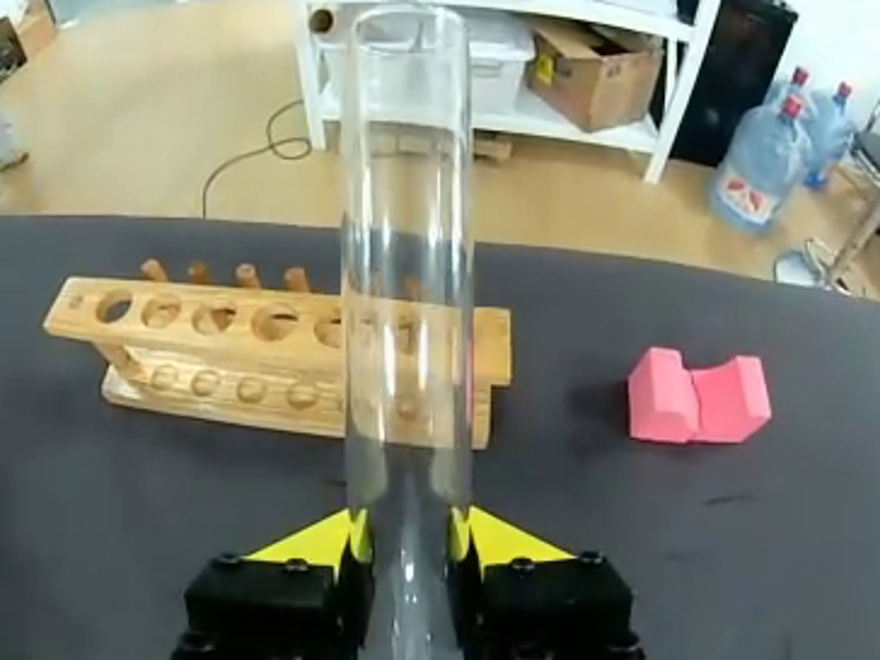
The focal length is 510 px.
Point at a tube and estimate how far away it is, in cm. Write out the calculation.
Location: (404, 139)
Opposite edges: (346, 429), (469, 428)
Span in the image = √((469 - 346)² + (429 - 428)²) = 123 px
Actual span ≈ 2.4 cm
Distance = focal length × actual span / span in the image = 510 × 2.4 / 123 = 10.0 cm
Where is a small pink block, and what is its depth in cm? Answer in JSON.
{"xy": [663, 404], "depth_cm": 25.5}
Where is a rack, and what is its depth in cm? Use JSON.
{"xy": [646, 139], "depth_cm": 147.5}
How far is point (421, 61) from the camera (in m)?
0.091
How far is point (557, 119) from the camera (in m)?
1.478
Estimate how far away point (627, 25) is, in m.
1.140
